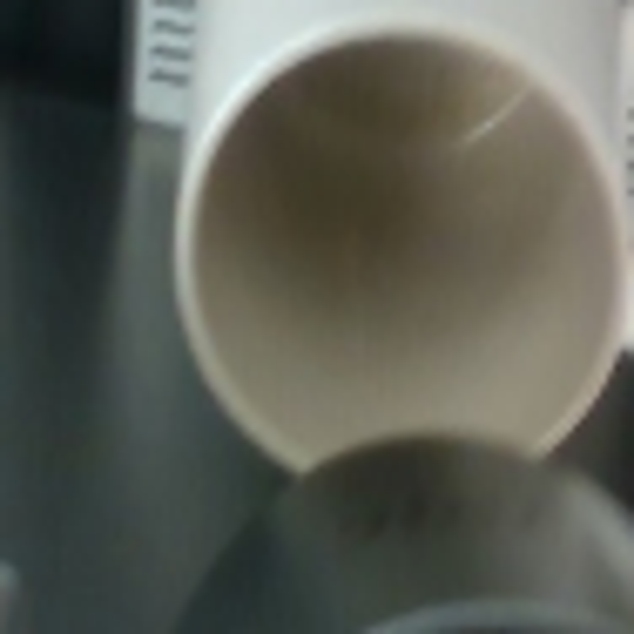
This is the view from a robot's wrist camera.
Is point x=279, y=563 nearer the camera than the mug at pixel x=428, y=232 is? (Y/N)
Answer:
Y
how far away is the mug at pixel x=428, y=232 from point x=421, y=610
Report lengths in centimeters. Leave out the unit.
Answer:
21.5
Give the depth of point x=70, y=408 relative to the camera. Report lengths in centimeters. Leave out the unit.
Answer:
39.3
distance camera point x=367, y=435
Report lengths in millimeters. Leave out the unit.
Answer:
385
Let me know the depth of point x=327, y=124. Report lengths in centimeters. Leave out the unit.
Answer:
42.9
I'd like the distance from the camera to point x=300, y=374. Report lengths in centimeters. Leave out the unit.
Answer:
38.7
